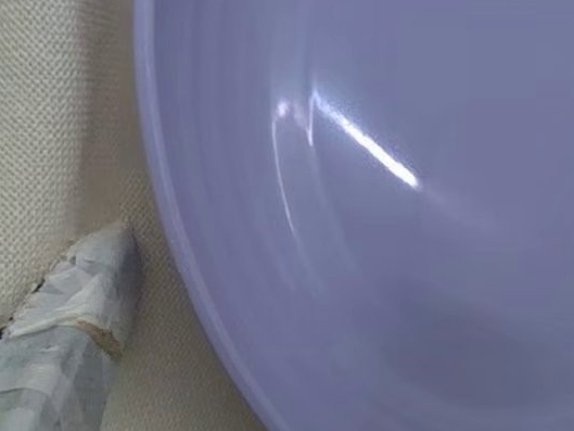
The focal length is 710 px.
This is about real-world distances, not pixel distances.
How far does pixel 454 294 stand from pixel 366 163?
0.03 metres

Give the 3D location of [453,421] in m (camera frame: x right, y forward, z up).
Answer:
(0.036, 0.147, -0.045)

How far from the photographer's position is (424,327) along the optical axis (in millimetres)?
148

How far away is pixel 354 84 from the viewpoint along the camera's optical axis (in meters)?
0.15

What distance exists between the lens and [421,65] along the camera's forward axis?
15.1 cm

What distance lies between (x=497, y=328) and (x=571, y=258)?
0.085 feet

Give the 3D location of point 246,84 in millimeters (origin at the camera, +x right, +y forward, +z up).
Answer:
(-7, 135, 24)

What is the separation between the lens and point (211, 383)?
12.7 centimetres

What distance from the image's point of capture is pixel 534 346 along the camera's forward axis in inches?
6.19

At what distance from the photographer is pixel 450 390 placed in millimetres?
149

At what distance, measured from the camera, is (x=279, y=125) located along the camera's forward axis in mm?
138

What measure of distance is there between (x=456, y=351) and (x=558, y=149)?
53mm

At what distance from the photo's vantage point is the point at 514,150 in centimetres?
15.9

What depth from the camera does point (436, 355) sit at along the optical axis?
0.15 m

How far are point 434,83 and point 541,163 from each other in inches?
1.28

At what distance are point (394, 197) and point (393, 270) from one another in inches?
0.61

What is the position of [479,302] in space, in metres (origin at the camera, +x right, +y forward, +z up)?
(0.043, 0.153, -0.019)

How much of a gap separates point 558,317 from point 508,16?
0.07 metres
